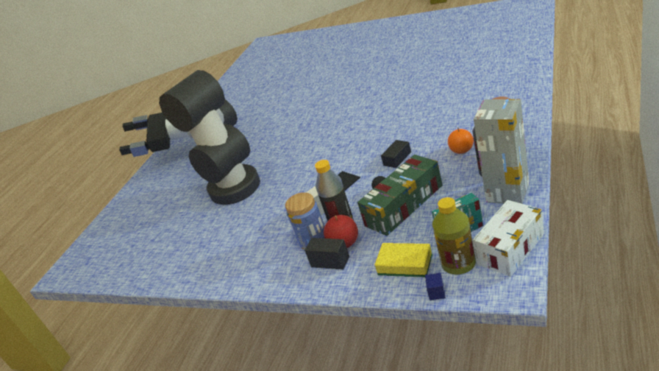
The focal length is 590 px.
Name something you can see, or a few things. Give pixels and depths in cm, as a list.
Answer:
- sponge (404, 260): 111.6 cm
- bottle (453, 238): 104.0 cm
- box (400, 194): 122.3 cm

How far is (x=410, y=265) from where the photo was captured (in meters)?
1.101

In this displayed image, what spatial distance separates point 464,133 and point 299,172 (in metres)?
0.427

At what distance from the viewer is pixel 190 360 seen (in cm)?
193.3

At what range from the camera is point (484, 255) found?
1.066 m

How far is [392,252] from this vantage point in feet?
3.750

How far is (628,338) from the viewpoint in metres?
1.570

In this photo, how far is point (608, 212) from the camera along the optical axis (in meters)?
1.962

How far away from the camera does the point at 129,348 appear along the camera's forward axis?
2057mm

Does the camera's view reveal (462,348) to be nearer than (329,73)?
Yes

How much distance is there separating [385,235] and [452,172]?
240mm

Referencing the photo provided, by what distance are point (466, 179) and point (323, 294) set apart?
0.422m

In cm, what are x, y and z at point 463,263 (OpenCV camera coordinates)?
(24.3, 14.2, 107.5)

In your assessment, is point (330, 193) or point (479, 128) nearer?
point (479, 128)

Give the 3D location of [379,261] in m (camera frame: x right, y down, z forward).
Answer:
(0.096, 0.145, 1.131)

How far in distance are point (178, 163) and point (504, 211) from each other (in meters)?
1.014

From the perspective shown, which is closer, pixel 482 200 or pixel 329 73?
pixel 482 200

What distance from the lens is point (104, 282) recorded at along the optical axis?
1.368 metres
